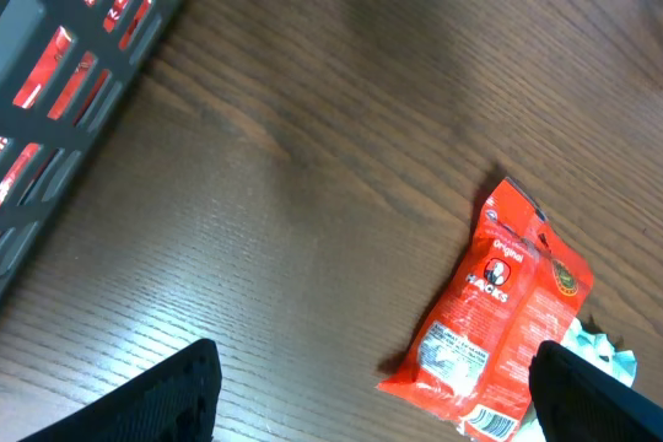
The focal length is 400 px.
How far must you still advance to be level with the package @ column 59, row 43?
(A) 55 mm (B) 108 mm
(A) 55 mm
Still short of the barcode @ column 488, row 421 after the jaws advance 64 mm straight ahead?
(A) No (B) Yes
(B) Yes
How far to go forward till I'm level with the red snack bag @ column 510, row 302?
(A) 94 mm (B) 215 mm (C) 142 mm
(C) 142 mm
The barcode @ column 488, row 421 is to the right of the end effector, true?
(A) Yes (B) No
(A) Yes
Align with the red snack bag @ column 510, row 302: left or right?
(A) left (B) right
(B) right
left or right for the package @ column 59, row 43
(A) right (B) left
(B) left
How big a vertical shift, in the tool frame, aims the gripper at the package @ column 59, row 43?
(A) down 68 mm (B) up 68 mm
(B) up 68 mm
